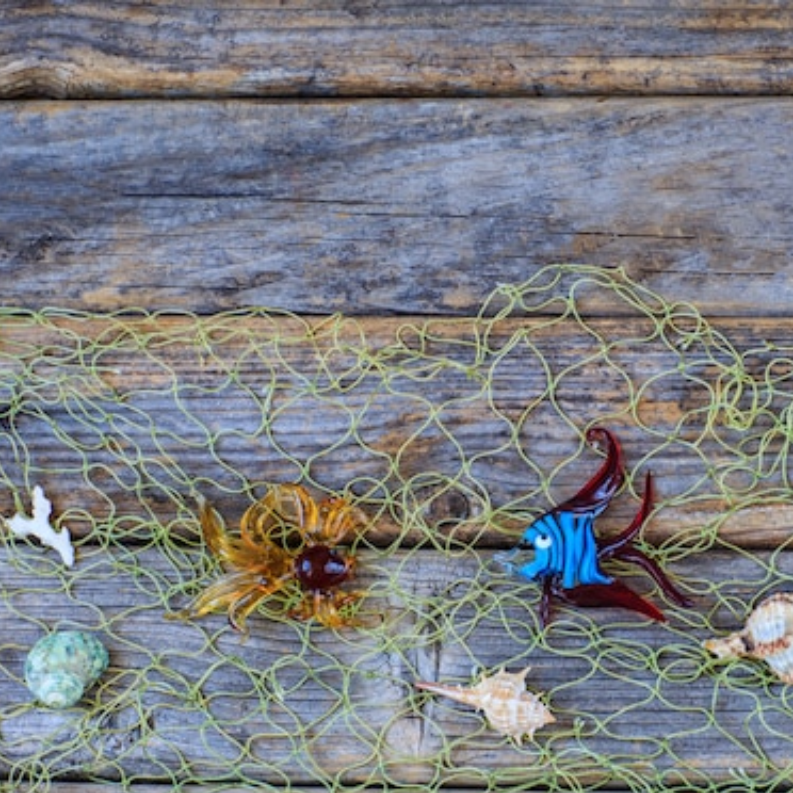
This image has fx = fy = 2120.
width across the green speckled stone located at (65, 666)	37 mm
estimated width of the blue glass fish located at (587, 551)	80 mm
